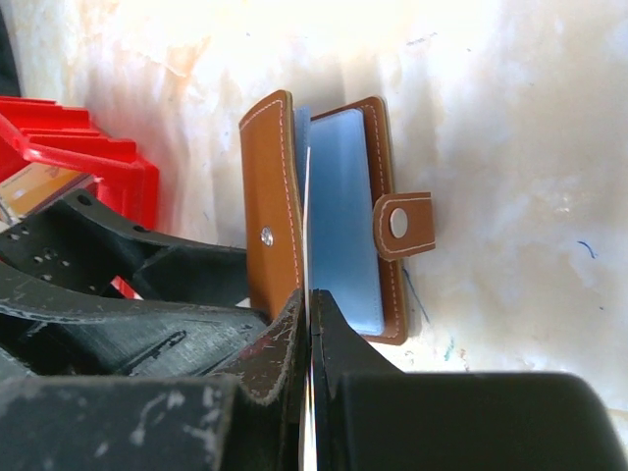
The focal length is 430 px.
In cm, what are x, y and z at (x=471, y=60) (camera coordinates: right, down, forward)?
(5.6, -6.2, 14.8)

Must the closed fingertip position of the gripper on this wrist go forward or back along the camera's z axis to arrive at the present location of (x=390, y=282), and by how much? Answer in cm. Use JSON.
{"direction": "forward", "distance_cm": 3.1}

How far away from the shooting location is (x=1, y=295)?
6.18 inches

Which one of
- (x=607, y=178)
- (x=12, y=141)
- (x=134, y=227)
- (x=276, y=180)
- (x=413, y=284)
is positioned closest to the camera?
(x=607, y=178)

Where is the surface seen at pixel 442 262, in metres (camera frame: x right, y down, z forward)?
(0.050, 0.011, 0.166)

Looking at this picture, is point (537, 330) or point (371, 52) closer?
point (537, 330)

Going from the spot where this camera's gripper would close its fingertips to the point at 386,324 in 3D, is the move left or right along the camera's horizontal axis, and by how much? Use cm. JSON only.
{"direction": "right", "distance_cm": 3.1}

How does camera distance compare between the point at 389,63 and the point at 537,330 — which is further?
the point at 389,63

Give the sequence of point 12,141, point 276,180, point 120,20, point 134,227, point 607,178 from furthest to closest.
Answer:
1. point 120,20
2. point 12,141
3. point 134,227
4. point 276,180
5. point 607,178

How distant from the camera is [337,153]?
0.186 m

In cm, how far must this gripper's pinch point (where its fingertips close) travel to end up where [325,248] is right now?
4.4

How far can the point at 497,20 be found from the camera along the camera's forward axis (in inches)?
5.50

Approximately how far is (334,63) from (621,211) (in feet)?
0.414

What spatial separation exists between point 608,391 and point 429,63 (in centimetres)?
12.8

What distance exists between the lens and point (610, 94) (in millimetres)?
121

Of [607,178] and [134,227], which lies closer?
[607,178]

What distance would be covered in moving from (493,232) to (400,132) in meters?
0.054

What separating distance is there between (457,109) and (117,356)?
6.56 inches

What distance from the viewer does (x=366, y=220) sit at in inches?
7.10

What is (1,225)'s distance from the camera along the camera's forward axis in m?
0.208

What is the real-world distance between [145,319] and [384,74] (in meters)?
0.137

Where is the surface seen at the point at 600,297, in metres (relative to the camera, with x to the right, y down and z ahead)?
(0.090, 0.020, 0.130)

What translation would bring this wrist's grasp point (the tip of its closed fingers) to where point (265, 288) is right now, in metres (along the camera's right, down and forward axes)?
(-0.020, 0.001, 0.029)

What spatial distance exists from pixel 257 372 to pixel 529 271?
4.24 inches

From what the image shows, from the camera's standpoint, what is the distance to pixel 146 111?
30.9cm

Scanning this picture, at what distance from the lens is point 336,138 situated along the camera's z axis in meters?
0.184

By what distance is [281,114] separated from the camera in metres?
0.147
